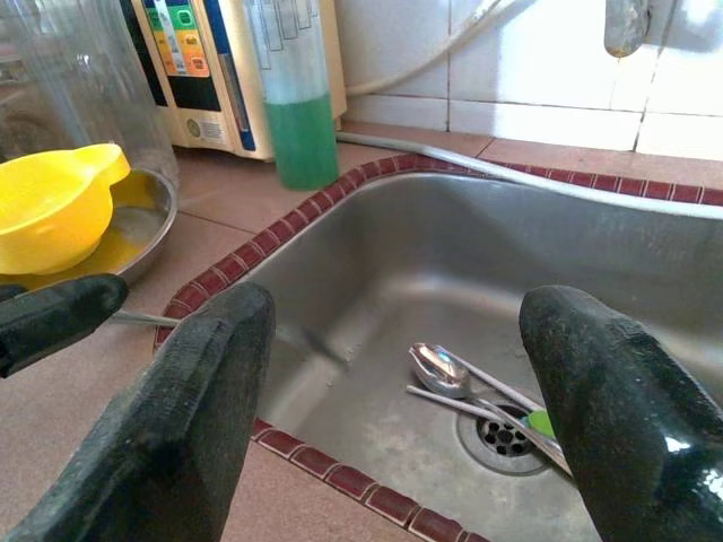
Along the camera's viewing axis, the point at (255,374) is 3.4 in out.
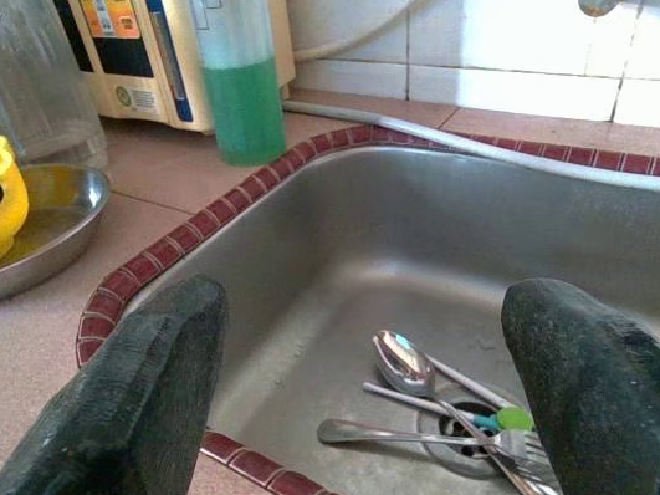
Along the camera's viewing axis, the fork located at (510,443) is 14.1 in out.
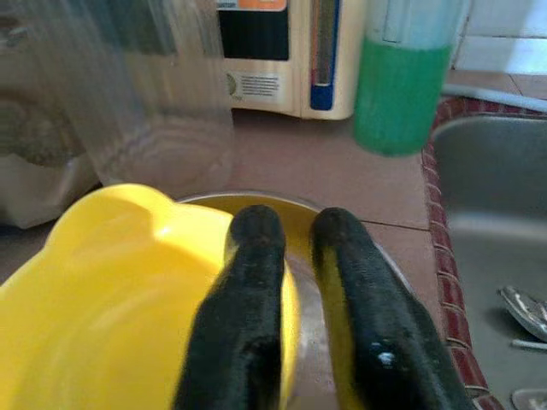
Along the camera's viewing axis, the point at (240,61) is 10.1 in out.
